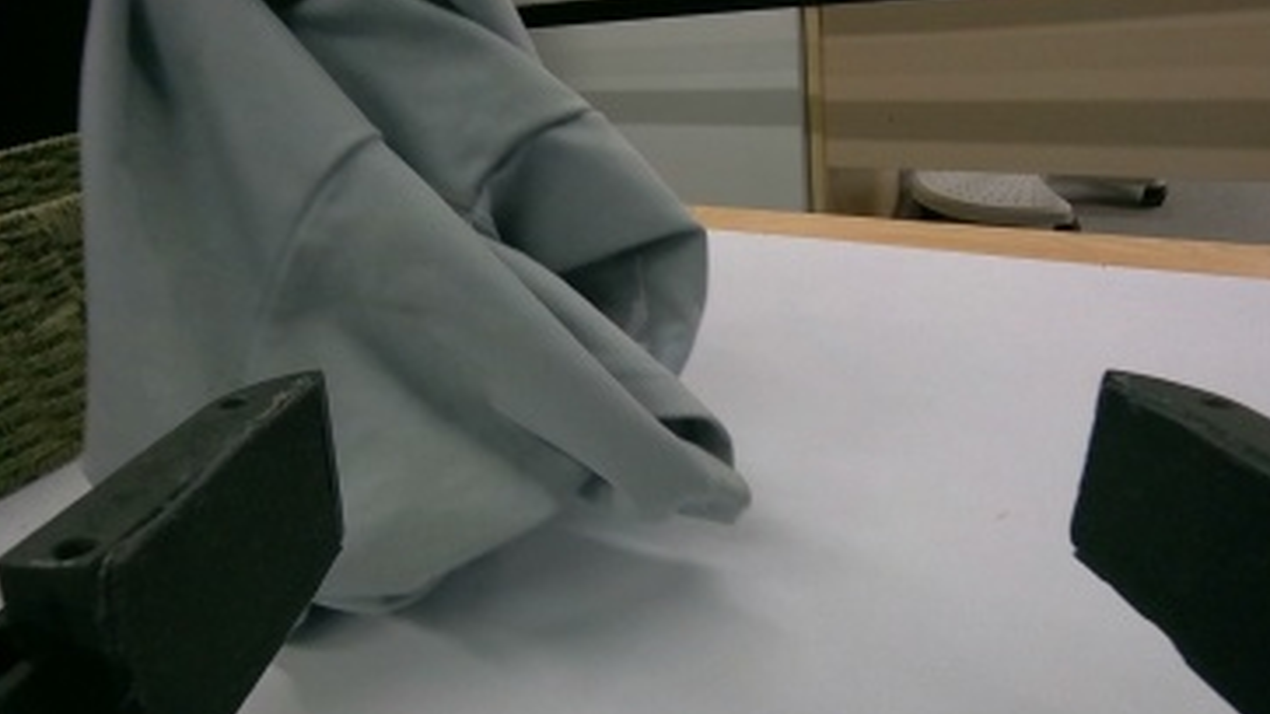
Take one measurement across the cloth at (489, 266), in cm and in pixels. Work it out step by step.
True size ≈ 17.7 cm
Edge pixels: (90, 271), (706, 264)
Size in the image = √((706 − 90)² + (271 − 264)²) = 616 px
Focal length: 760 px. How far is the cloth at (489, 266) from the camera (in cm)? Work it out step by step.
Depth = focal length × true size ÷ size in the image = 760 × 17.7 ÷ 616 = 21.8 cm
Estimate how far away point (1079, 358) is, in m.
0.339
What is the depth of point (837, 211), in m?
1.717
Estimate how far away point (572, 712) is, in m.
0.219
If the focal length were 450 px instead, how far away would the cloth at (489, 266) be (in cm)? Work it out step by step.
Depth = focal length × true size ÷ size in the image = 450 × 17.7 ÷ 616 = 12.9 cm
